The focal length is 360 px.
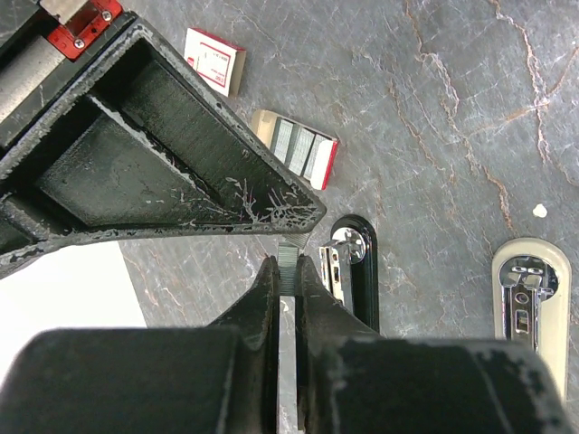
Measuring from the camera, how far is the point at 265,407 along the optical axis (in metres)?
0.060

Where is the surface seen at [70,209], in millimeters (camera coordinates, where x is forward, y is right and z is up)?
(108, -69, 3)

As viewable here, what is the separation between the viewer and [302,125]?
0.267 meters

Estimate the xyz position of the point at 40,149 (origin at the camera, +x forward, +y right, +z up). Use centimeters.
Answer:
(9.3, -6.7, 1.8)

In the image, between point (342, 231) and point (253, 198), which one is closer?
point (253, 198)

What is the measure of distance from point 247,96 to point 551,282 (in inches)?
10.02

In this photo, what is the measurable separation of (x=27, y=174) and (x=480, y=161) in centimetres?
21.1

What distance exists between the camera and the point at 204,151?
11.4cm

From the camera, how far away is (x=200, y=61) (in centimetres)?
31.5

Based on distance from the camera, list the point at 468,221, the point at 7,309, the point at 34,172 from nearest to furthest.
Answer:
the point at 34,172 → the point at 468,221 → the point at 7,309

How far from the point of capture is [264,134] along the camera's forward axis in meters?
0.294

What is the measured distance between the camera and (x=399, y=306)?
0.856 feet

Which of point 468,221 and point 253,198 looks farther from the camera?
point 468,221

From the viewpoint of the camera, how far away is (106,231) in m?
0.104

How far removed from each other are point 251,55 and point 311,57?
6.1 cm

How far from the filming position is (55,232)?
98 mm

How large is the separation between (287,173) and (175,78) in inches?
1.79
